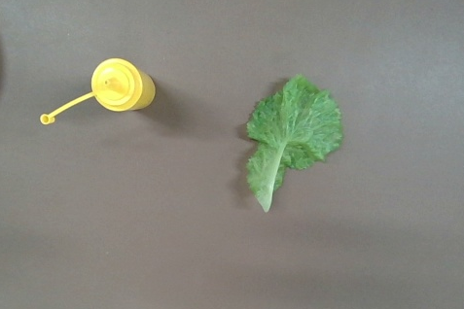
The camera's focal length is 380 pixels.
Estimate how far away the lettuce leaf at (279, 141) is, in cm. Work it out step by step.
Actual span ≈ 14.4 cm
Endpoints: (247, 171), (330, 96)
Apparent span = √((330 - 247)² + (171 - 96)²) = 112 px
Depth = focal length · actual span / apparent span = 380 · 14.4 / 112 = 48.9 cm
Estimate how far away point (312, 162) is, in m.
0.51
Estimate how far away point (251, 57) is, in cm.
47.9
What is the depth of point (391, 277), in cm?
55.9
